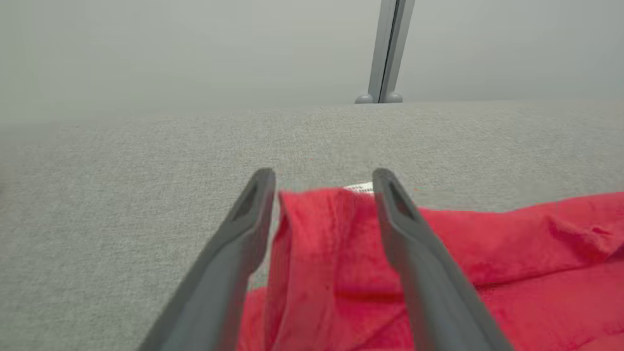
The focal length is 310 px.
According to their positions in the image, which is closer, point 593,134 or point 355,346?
point 355,346

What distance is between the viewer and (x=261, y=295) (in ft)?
0.549

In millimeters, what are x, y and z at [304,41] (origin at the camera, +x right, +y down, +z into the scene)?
(-13, -251, 569)

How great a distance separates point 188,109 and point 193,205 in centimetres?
46.2

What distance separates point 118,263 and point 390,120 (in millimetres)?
271

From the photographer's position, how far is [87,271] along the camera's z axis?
0.183 metres

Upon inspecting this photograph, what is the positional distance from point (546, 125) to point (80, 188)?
449 millimetres

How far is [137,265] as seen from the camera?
186mm

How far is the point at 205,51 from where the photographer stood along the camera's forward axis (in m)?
0.560

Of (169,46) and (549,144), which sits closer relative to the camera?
(549,144)

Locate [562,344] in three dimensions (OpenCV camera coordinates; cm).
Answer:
(12.3, 8.4, 14.5)

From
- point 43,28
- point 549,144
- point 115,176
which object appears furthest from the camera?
point 43,28

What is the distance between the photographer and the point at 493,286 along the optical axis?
0.172 m

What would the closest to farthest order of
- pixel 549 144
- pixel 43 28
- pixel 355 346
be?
1. pixel 355 346
2. pixel 549 144
3. pixel 43 28

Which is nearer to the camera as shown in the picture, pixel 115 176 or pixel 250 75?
pixel 115 176

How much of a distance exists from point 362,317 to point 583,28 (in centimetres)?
83.2

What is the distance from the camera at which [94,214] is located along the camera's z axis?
0.216 meters

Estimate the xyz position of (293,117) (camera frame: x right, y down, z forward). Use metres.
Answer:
(-0.020, -0.065, 0.346)

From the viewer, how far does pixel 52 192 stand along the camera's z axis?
0.234 meters

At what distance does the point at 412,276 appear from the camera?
7.3 centimetres

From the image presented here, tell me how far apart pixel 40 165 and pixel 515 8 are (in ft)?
2.553

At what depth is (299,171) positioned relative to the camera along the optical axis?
251mm

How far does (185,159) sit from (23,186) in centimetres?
11.8
